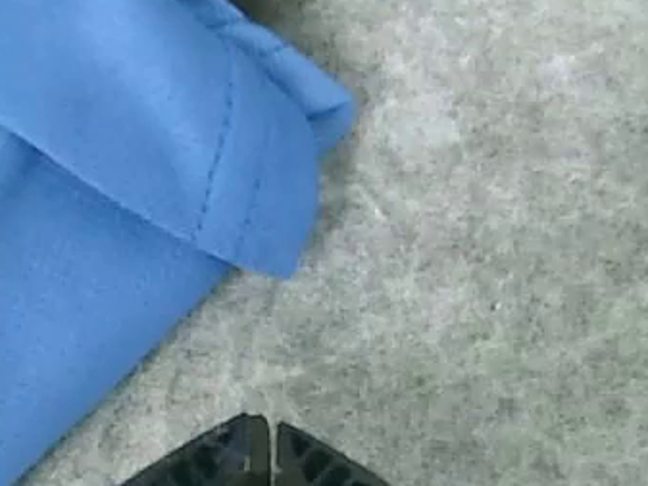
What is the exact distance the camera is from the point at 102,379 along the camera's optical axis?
0.13 m

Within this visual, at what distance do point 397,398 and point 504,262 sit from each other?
0.03 meters

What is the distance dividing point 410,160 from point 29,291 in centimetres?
6.3

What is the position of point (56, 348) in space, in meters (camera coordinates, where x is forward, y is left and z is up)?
(0.124, 0.038, -0.015)

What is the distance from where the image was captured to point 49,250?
0.12 m

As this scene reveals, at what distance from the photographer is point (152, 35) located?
117 millimetres

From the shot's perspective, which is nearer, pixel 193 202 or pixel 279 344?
pixel 193 202

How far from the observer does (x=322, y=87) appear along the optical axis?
0.14 metres

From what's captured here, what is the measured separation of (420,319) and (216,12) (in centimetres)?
5.6

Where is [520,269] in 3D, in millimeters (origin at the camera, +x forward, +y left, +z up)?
(139, -32, -4)

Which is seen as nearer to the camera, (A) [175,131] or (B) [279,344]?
(A) [175,131]

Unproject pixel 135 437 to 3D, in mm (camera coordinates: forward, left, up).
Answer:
(138, 30, -31)

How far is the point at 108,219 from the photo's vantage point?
12.3 centimetres

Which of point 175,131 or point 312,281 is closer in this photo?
point 175,131

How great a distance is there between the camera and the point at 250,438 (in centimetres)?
12.3

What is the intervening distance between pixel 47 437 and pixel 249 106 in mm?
60

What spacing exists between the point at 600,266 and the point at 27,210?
88 millimetres

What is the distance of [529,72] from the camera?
0.475 feet

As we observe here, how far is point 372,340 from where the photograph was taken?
0.455 ft

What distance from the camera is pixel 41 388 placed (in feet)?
0.41

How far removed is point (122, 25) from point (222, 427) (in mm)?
58
